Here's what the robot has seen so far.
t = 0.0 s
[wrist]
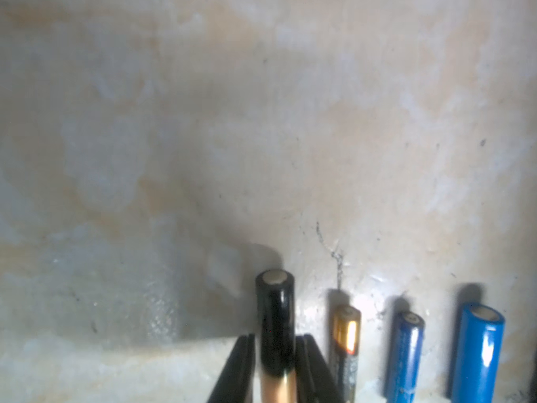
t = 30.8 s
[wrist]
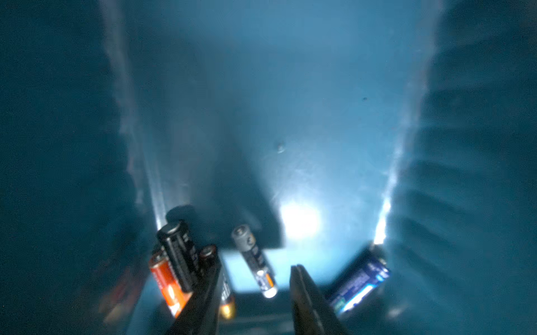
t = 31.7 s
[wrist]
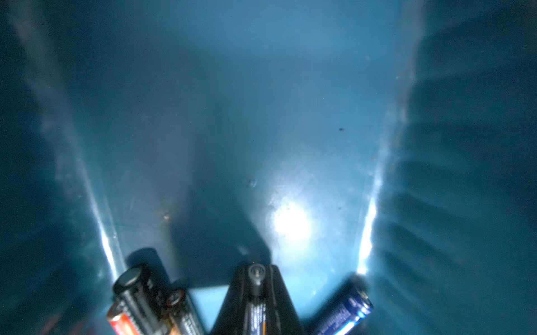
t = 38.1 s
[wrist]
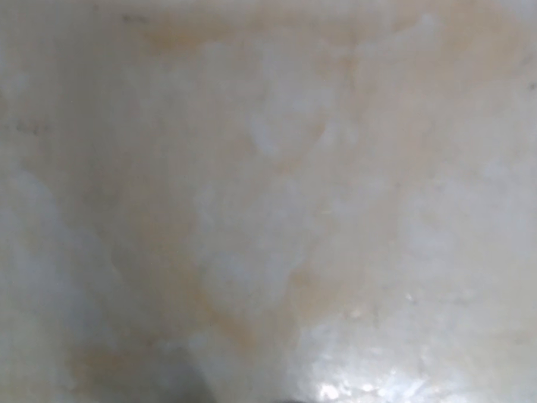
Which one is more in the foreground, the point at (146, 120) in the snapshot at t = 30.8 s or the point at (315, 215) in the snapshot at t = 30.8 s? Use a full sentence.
Between the point at (146, 120) in the snapshot at t = 30.8 s and the point at (315, 215) in the snapshot at t = 30.8 s, the one that comes first in depth is the point at (146, 120) in the snapshot at t = 30.8 s.
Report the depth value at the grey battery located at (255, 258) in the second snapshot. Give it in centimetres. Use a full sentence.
The camera is separated from the grey battery located at (255, 258) in the second snapshot by 10 centimeters.
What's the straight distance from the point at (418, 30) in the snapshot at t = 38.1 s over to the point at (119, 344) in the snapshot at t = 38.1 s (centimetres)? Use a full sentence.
Going straight from the point at (418, 30) in the snapshot at t = 38.1 s to the point at (119, 344) in the snapshot at t = 38.1 s covers 9 centimeters.
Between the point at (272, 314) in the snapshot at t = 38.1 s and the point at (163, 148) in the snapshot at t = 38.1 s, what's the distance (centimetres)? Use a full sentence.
Measured in 3D, the distance from the point at (272, 314) in the snapshot at t = 38.1 s to the point at (163, 148) in the snapshot at t = 38.1 s is 4 centimeters.
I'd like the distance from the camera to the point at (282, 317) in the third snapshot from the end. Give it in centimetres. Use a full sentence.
The z-distance from the camera to the point at (282, 317) in the third snapshot from the end is 12 centimeters.
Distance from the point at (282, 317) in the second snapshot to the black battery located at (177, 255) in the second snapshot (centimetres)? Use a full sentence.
The black battery located at (177, 255) in the second snapshot and the point at (282, 317) in the second snapshot sit about 8 centimeters from each other.
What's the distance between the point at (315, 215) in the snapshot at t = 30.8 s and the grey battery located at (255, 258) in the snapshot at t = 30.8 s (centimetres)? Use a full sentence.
The distance separating the point at (315, 215) in the snapshot at t = 30.8 s and the grey battery located at (255, 258) in the snapshot at t = 30.8 s is roughly 4 centimeters.
